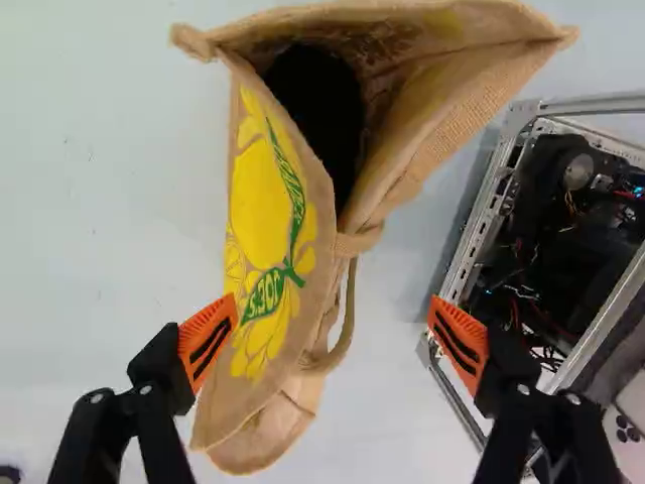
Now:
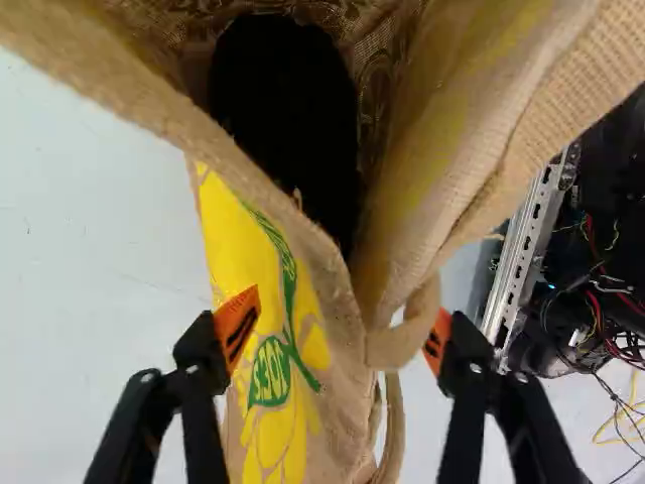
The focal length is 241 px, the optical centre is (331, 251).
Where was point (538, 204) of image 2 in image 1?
[484, 223]
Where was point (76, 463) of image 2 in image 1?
[65, 372]
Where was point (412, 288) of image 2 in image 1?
[361, 220]
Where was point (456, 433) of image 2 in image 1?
on the gripper
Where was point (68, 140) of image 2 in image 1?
[142, 99]
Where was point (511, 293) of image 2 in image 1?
[455, 291]
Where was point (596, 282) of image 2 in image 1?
[516, 290]
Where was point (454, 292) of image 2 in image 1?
[414, 285]
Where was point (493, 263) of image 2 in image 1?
[448, 267]
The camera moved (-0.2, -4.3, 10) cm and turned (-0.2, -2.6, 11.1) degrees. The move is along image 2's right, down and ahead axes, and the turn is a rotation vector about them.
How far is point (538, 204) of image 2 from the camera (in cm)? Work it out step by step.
In image 1: (484, 223)
Lens distortion: small
Corrected for the turn = (484, 223) rotated by (0.2, 2.6, -11.1) degrees = (491, 190)
Disparity in x = 491 - 538 = -47 px
Pixels from centre = 491 - 331 = 160 px
Depth = (focal length * move right - pixels from centre * move ahead) / disparity = (241 * (-0.2) - 160 * 10) / (-47) = (-48.2 - 1600) / (-47) = -1648.2 / (-47) = 35.1 cm
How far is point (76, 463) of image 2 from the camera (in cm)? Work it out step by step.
In image 1: (65, 372)
Lens distortion: too large to triangulate
Depth ≈ 44.9 cm
